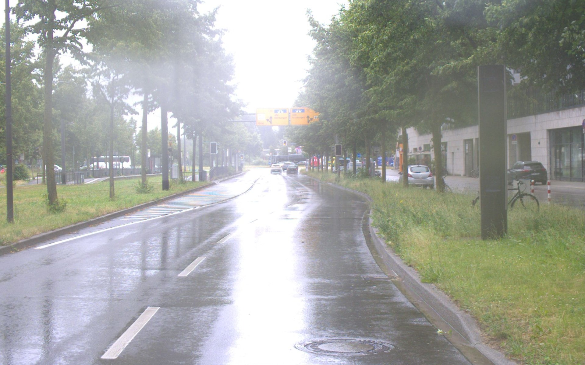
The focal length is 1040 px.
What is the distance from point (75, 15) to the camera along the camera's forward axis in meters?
28.1

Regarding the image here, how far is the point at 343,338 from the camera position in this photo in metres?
8.92

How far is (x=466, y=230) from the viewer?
1907 cm

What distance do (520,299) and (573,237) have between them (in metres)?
6.84

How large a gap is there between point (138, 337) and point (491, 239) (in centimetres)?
920

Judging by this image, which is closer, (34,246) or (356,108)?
(34,246)

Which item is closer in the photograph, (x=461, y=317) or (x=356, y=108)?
(x=461, y=317)

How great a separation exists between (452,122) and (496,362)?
32.9m

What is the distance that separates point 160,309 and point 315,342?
270 centimetres

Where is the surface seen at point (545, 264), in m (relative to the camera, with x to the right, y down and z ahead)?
(3.18, 1.06, 13.02)

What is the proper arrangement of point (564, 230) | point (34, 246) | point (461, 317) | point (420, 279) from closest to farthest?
point (461, 317) < point (420, 279) < point (564, 230) < point (34, 246)

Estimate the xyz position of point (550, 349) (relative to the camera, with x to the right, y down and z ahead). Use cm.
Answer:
(200, 131, 802)

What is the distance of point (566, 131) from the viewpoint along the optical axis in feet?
233

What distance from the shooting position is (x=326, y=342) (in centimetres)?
880

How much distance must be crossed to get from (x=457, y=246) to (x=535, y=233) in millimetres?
1543

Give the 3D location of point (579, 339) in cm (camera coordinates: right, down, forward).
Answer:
(227, 126, 822)

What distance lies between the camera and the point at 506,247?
51.7 ft

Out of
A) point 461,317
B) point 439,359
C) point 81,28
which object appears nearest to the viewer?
point 439,359

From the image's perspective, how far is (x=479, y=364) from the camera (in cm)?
798

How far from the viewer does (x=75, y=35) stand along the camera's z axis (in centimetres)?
2746

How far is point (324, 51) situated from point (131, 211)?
2975cm

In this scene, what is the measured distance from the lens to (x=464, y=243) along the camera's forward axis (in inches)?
654

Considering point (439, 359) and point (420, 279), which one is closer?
point (439, 359)
